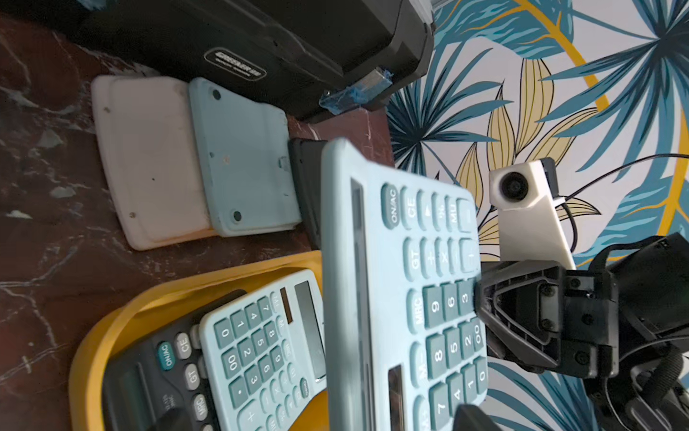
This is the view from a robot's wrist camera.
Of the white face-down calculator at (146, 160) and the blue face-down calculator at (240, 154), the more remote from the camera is the blue face-down calculator.
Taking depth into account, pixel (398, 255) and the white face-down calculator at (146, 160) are 7.6 inches apart.
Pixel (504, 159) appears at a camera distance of 27.3 inches.
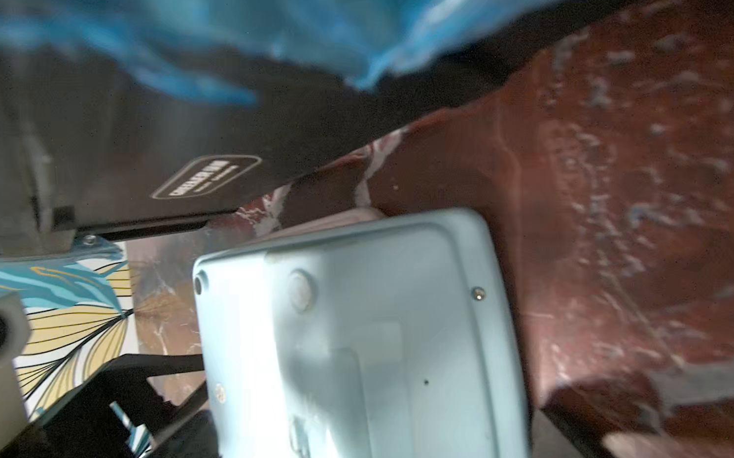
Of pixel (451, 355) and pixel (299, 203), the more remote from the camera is pixel (299, 203).
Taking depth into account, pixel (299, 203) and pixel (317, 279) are 3.6 inches apart.
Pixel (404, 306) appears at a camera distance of 3.6 inches.
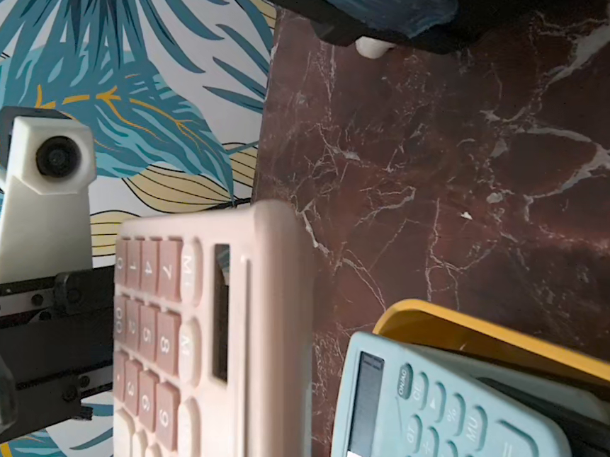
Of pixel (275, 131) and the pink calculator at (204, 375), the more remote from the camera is pixel (275, 131).
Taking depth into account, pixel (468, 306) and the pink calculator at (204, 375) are 10.2 inches apart.
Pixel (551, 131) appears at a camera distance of 12.0 inches.
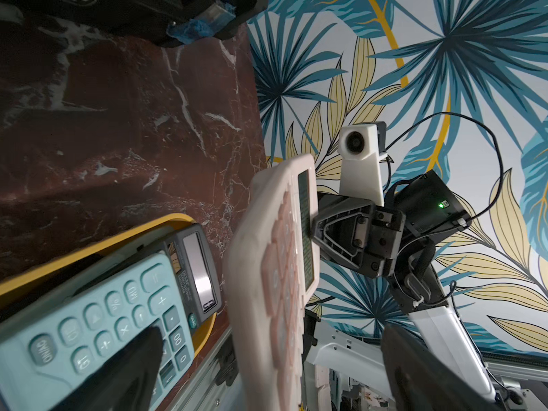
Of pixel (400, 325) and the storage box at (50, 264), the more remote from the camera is pixel (400, 325).
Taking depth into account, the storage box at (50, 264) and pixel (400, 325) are 32.2 inches apart.
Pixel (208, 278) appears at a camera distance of 11.8 inches.
